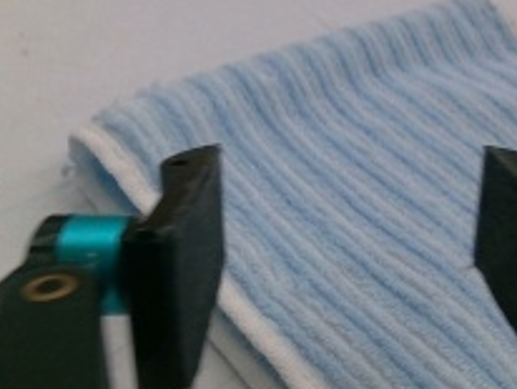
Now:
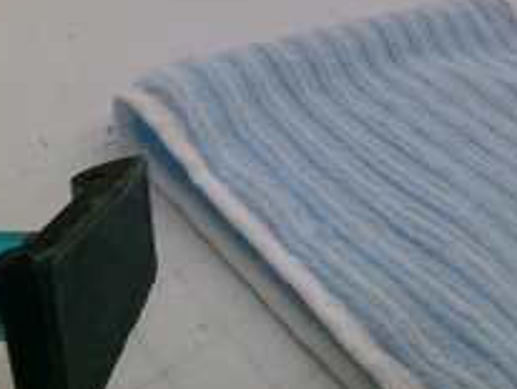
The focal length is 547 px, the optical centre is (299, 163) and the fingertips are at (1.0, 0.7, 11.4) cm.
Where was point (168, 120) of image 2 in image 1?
[128, 164]
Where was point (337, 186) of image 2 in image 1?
[315, 230]
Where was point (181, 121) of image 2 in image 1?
[144, 165]
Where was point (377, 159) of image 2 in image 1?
[358, 194]
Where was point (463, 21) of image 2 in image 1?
[448, 28]
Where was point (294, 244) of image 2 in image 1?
[269, 304]
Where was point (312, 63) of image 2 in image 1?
[289, 85]
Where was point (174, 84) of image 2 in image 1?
[136, 120]
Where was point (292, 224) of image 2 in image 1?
[266, 280]
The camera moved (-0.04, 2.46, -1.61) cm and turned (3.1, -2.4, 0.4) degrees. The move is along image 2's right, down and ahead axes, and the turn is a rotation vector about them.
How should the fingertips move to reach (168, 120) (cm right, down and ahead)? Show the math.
Same point in image 1: (128, 164)
Lens distortion: small
Corrected for the turn = (128, 164) rotated by (-3.1, 2.4, -0.4) degrees = (153, 195)
Disparity in y = 195 - 120 = 75 px
Pixels from centre = 195 - 163 = 32 px
Depth = (focal length * move down - pixels from centre * move ahead) / disparity = (547 * 2.46 - 32 * (-1.61)) / 75 = (1345.62 - (-51.52)) / 75 = 1397.14 / 75 = 18.6 cm
Right of the camera = (x - centre x) * depth / focal length = (168 - 299) * 18.6 / 547 = -4.5 cm
Down from the camera = (y - centre y) * depth / focal length = (120 - 163) * 18.6 / 547 = -1.5 cm
From the fingertips = (right, down, depth) - fingertips = (-4.5, -1.5, 18.6) - (1.0, 0.7, 11.4) = (-5.5, -2.2, 7.2) cm
Is that point where the fingertips would close? no
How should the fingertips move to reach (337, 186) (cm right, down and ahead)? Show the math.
Same point in image 1: (315, 230)
Lens distortion: small
Corrected for the turn = (315, 230) rotated by (-3.1, 2.4, -0.4) degrees = (339, 260)
Disparity in y = 260 - 186 = 74 px
Pixels from centre = 260 - 163 = 97 px
Depth = (focal length * move down - pixels from centre * move ahead) / disparity = (547 * 2.46 - 97 * (-1.61)) / 74 = (1345.62 - (-156.17)) / 74 = 1501.79 / 74 = 20.3 cm
Right of the camera = (x - centre x) * depth / focal length = (337 - 299) * 20.3 / 547 = 1.4 cm
Down from the camera = (y - centre y) * depth / focal length = (186 - 163) * 20.3 / 547 = 0.9 cm
From the fingertips = (right, down, depth) - fingertips = (1.4, 0.9, 20.3) - (1.0, 0.7, 11.4) = (0.4, 0.2, 8.9) cm
Is that point where the fingertips would close? no
